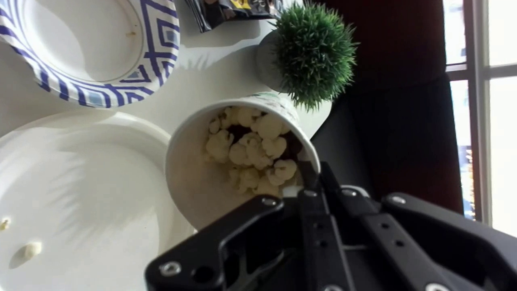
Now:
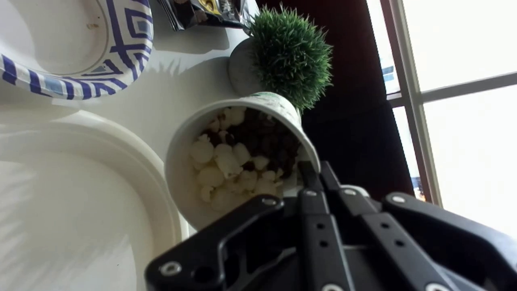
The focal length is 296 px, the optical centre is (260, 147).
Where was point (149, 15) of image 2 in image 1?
[177, 25]
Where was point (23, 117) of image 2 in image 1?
[75, 122]
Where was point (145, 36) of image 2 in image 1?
[172, 45]
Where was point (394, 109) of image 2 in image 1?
[452, 82]
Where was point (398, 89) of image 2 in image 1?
[463, 60]
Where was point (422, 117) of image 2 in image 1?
[486, 94]
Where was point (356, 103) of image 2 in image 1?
[408, 75]
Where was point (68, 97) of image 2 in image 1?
[106, 106]
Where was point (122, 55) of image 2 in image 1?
[153, 62]
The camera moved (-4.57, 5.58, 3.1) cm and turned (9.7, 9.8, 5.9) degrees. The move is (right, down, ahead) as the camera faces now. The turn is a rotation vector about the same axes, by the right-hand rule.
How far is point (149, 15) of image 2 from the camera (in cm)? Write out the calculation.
Match in image 1: (177, 25)
Lens distortion: small
With the camera's turn undone = (177, 25) rotated by (-9.7, -9.8, -5.9) degrees = (115, 86)
Shift in y = 86 - 15 = 71 px
Pixels from centre = 86 - 147 = -61 px
Depth = (focal length * move down - pixels from centre * move ahead) / shift = (296 * 5.58 - (-61) * 3.1) / 71 = (1651.68 - (-189.1)) / 71 = 1840.78 / 71 = 25.9 cm
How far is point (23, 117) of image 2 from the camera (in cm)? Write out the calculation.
Match in image 1: (75, 122)
Lens distortion: small
With the camera's turn undone = (75, 122) rotated by (-9.7, -9.8, -5.9) degrees = (-5, 197)
Shift in y = 197 - 117 = 80 px
Pixels from centre = 197 - 147 = 50 px
Depth = (focal length * move down - pixels from centre * move ahead) / shift = (296 * 5.58 - 50 * 3.1) / 80 = (1651.68 - 155) / 80 = 1496.68 / 80 = 18.7 cm
